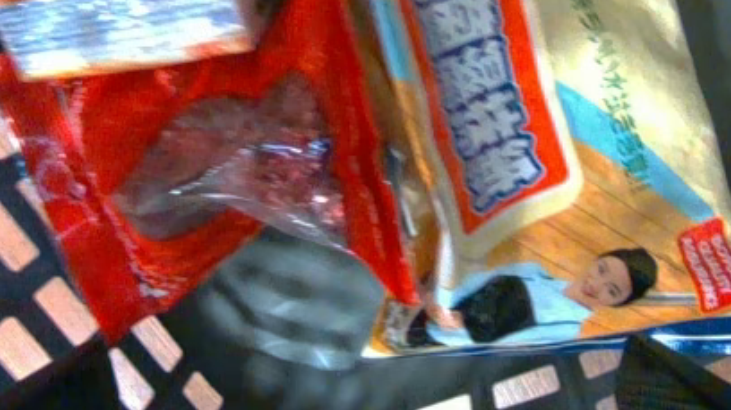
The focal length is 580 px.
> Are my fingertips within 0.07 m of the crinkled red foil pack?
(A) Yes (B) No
B
